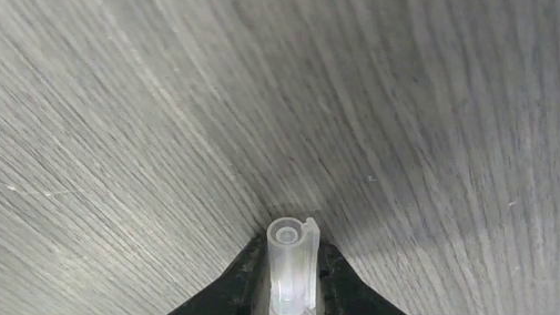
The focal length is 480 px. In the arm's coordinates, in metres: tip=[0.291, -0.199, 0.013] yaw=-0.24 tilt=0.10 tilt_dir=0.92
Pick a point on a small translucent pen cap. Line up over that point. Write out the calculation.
Small translucent pen cap: at (293, 235)
Spot straight below the gripper: (290, 252)
Error right in the image ≈ 0.001 m
Error up in the image ≈ 0.014 m
Image right, in the arm's axes = (cos(yaw), sin(yaw)) = (cos(-0.24), sin(-0.24)) = (0.971, -0.238)
Image up, in the arm's axes = (-sin(yaw), cos(yaw)) = (0.238, 0.971)
Move = error right × image right + error up × image up = 0.001 × (0.971, -0.238) + 0.014 × (0.238, 0.971) = (0.004, 0.013) m
Goal = tip + move = (0.291, -0.199) + (0.004, 0.013) = (0.295, -0.186) m
Length of the move = √(0.004² + 0.013²) = 0.014 m
Lined up already (within 0.02 m)? 0.014 < 0.02, so yes
